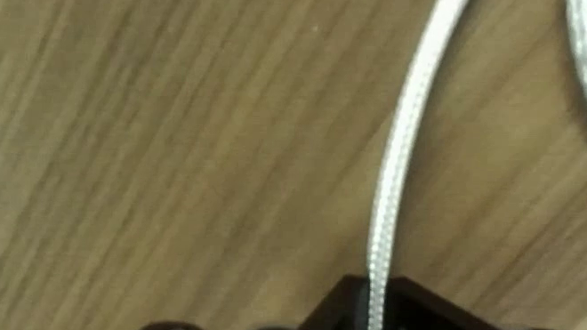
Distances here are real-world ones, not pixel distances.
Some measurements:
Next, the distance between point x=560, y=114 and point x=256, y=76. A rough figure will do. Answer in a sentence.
The distance of point x=560, y=114 from point x=256, y=76 is about 7 cm.
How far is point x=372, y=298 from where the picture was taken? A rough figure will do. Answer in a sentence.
From where the picture was taken, point x=372, y=298 is about 16 cm away.
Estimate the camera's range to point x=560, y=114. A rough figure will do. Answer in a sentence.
From where the picture was taken, point x=560, y=114 is about 16 cm away.
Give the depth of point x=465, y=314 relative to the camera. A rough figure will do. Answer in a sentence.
The depth of point x=465, y=314 is 14 cm.
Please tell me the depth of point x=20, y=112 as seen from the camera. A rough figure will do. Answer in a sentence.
The estimated depth of point x=20, y=112 from the camera is 15 cm.
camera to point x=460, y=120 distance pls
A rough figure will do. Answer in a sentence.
From the look of it, point x=460, y=120 is 16 cm from the camera.
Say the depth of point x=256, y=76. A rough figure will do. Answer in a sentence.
Looking through the camera, point x=256, y=76 is about 15 cm away.
